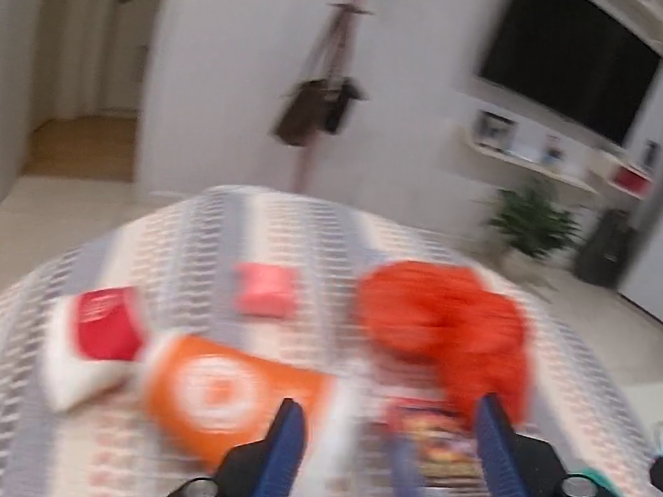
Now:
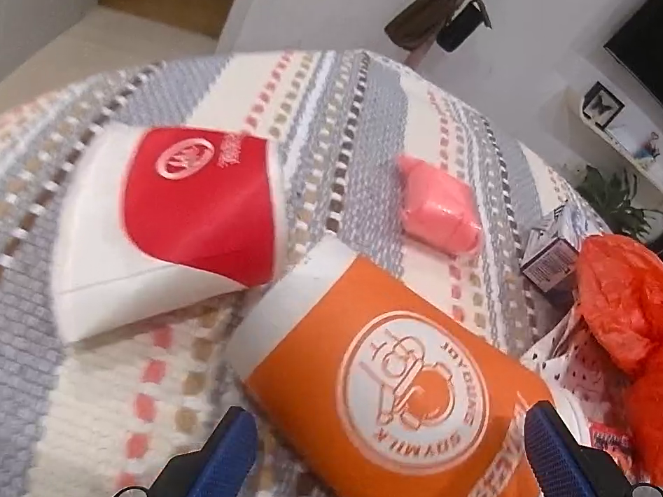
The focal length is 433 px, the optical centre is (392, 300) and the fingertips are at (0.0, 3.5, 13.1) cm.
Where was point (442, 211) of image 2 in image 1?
[260, 292]
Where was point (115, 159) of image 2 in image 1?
[64, 317]
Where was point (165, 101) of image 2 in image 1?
[87, 272]
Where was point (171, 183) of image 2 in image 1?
[91, 323]
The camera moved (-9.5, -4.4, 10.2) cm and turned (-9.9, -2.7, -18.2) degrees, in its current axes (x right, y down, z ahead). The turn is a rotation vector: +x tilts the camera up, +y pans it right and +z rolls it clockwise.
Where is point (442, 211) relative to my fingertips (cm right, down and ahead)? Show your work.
In image 1: (260, 292)
Lens distortion: small
Without the rotation = (260, 292) rotated by (9.9, 2.7, 18.2) degrees = (300, 179)
Disparity in x = 300 - 442 = -142 px
Pixels from centre = 300 - 392 = -92 px
Depth = (focal length * move right - pixels from centre * move ahead) / disparity = (433 * (-9.5) - (-92) * 10.2) / (-142) = (-4113.5 - (-938.4)) / (-142) = -3175.1 / (-142) = 22.4 cm
Right of the camera = (x - centre x) * depth / focal length = (442 - 392) * 22.4 / 433 = 2.6 cm
Down from the camera = (y - centre y) * depth / focal length = (211 - 300) * 22.4 / 433 = -4.6 cm
Offset = (right, down, depth) - fingertips = (2.6, -4.6, 22.4) - (0.0, 3.5, 13.1) = (2.6, -8.1, 9.3) cm
If I closed now, would that point be between the fingertips? no
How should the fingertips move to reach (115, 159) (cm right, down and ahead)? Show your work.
In image 1: (64, 317)
Lens distortion: too large to triangulate
Depth by eye: about 13.0 cm
Right of the camera: about -10.3 cm
Down from the camera: about -5.2 cm
Offset = (right, down, depth) - fingertips = (-10.3, -5.2, 13.0) - (0.0, 3.5, 13.1) = (-10.3, -8.7, -0.1) cm
If I closed now, would that point be between the fingertips? no
